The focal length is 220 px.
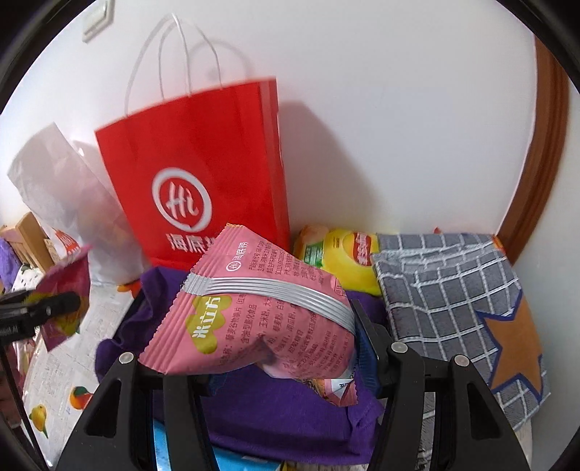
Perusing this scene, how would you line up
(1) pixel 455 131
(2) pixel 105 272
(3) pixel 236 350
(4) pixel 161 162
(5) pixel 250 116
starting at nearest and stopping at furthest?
1. (3) pixel 236 350
2. (5) pixel 250 116
3. (4) pixel 161 162
4. (1) pixel 455 131
5. (2) pixel 105 272

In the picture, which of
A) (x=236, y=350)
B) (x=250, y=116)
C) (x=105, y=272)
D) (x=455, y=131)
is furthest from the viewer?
(x=105, y=272)

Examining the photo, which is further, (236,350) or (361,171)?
(361,171)

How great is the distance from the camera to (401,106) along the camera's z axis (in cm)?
23.4

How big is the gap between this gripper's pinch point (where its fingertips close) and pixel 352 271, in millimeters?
189

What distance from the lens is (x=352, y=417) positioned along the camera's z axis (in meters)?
0.167

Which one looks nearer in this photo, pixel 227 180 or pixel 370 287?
pixel 227 180

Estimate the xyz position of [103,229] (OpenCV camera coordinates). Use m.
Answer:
(-0.306, -0.027, 0.258)

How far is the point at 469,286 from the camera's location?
25.6 centimetres

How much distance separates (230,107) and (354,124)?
18.0 centimetres

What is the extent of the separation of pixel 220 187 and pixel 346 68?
217 mm

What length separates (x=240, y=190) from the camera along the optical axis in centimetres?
21.0

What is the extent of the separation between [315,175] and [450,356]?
1.014 feet

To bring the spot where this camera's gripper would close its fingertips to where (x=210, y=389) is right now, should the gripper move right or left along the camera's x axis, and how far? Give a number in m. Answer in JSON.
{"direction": "left", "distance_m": 0.030}

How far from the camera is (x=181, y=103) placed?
149 millimetres

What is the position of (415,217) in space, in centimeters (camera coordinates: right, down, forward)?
(20.9, -5.1, 34.6)

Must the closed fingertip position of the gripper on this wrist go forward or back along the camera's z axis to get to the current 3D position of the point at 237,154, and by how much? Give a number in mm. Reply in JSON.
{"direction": "forward", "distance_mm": 53}

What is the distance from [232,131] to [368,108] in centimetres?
18.9

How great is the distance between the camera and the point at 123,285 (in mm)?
325

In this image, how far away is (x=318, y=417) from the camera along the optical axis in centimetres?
18.4

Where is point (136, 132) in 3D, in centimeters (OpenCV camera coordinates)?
(-16.8, -12.1, 16.8)

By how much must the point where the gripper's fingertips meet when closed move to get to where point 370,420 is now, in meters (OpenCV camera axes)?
(0.069, 0.127, 0.024)

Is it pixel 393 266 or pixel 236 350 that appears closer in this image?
pixel 236 350

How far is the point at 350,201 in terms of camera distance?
33.9 cm

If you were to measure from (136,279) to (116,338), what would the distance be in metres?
0.146

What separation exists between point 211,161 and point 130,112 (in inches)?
9.63

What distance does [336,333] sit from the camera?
76 mm
